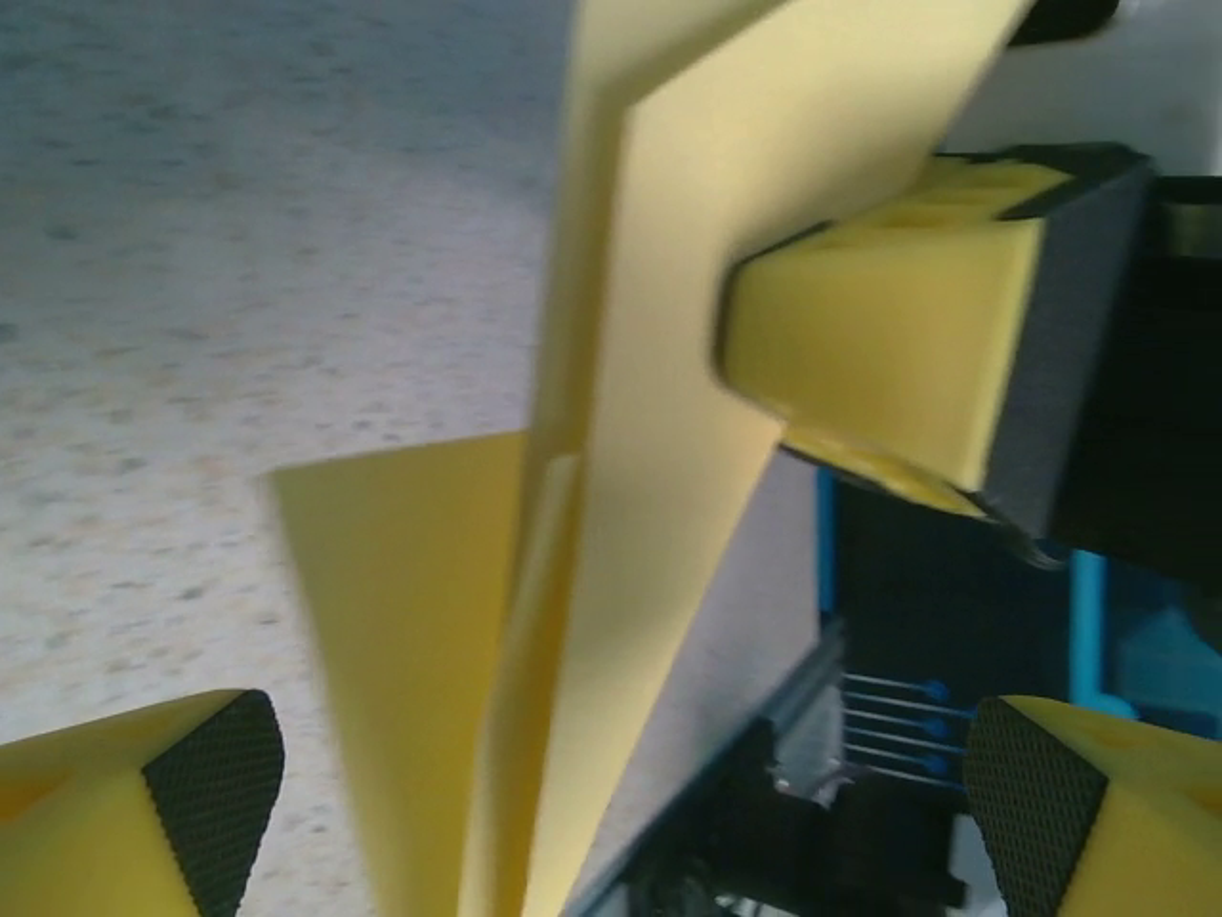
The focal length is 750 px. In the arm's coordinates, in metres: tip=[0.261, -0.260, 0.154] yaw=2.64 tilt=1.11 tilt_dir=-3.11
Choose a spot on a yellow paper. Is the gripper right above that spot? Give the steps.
Yellow paper: pixel (804, 123)
Where the gripper would land: (539, 712)
Offset right in the image ≈ 0.009 m
Offset up in the image ≈ 0.075 m
Image right, in the arm's axes = (cos(yaw), sin(yaw)) = (cos(2.64), sin(2.64)) = (-0.877, 0.481)
Image up, in the arm's axes = (-sin(yaw), cos(yaw)) = (-0.481, -0.877)
Move = offset right × image right + offset up × image up = 0.009 × (-0.877, 0.481) + 0.075 × (-0.481, -0.877) = (-0.044, -0.061) m
Target = tip + move = (0.261, -0.260) + (-0.044, -0.061) = (0.217, -0.321) m
Distance to move = √((-0.044)² + (-0.061)²) = 0.075 m
Lined up (within 0.02 m)? 0.075 ≥ 0.02, so no
